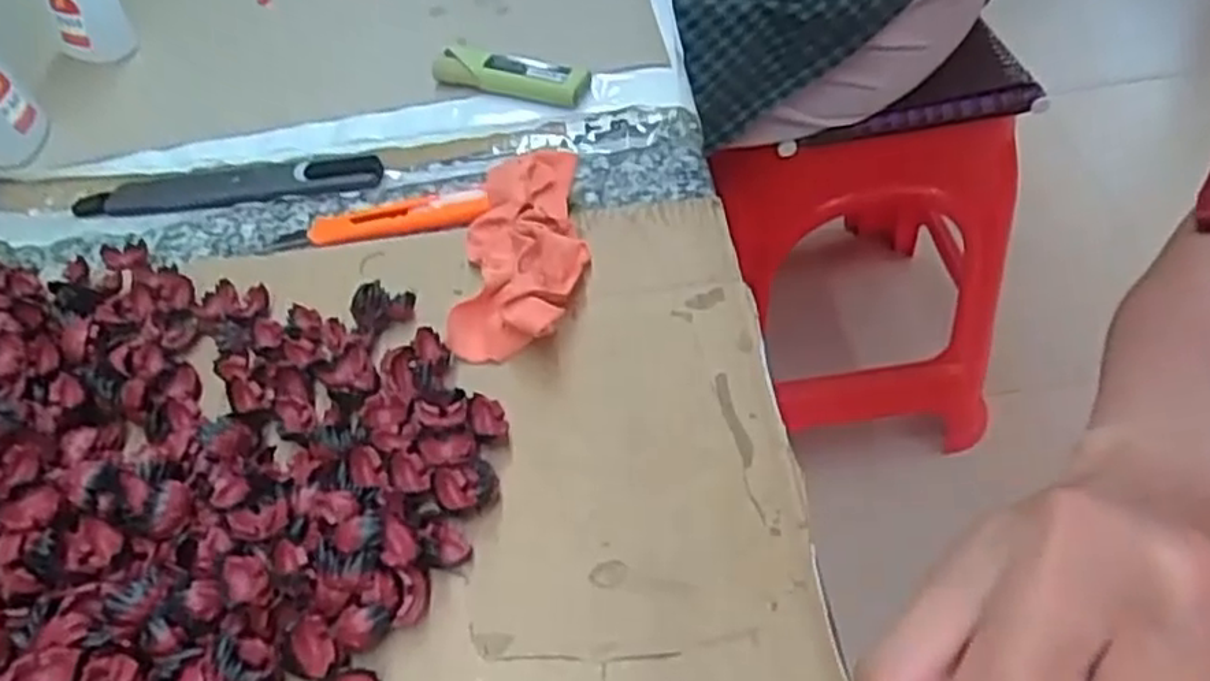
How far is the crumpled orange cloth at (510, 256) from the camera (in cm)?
35.9
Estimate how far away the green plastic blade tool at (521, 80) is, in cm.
45.3
